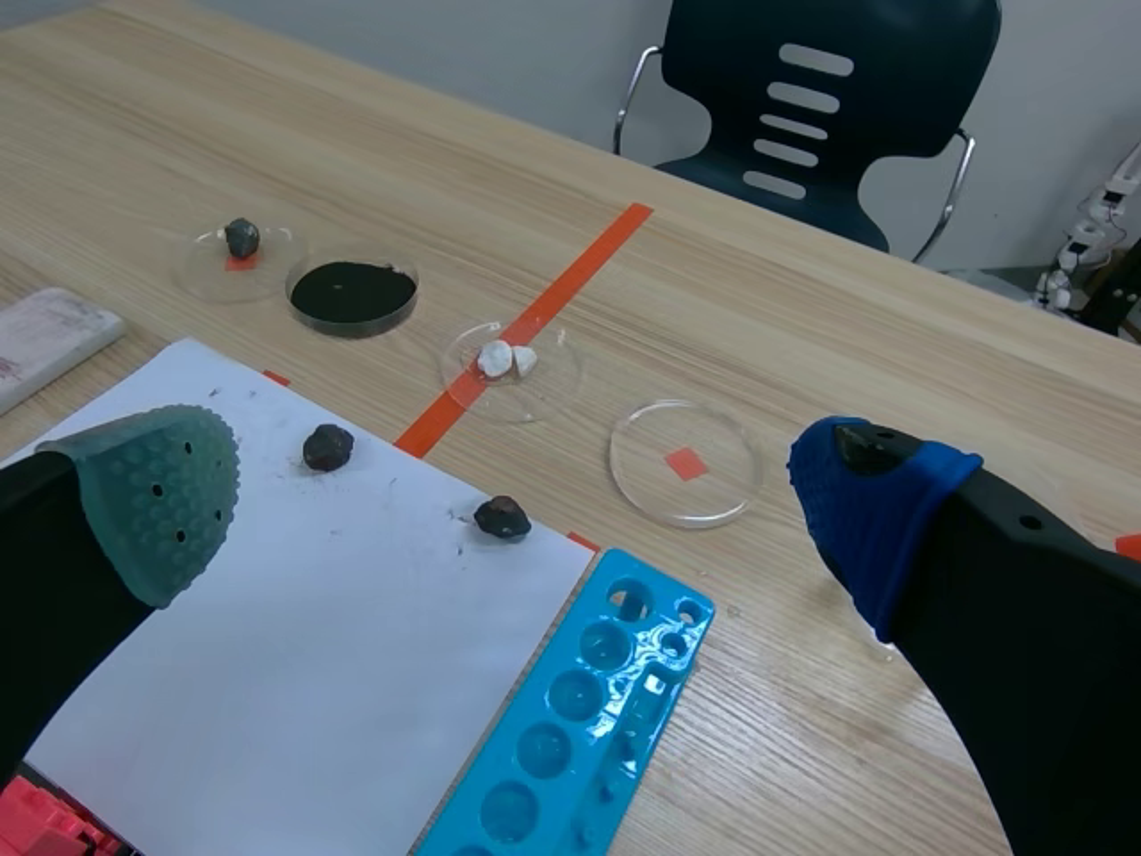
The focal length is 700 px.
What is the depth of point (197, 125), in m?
0.615
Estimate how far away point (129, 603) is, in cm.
9.2
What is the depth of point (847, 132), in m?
1.076
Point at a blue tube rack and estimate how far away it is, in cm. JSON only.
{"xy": [578, 732], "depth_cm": 24.4}
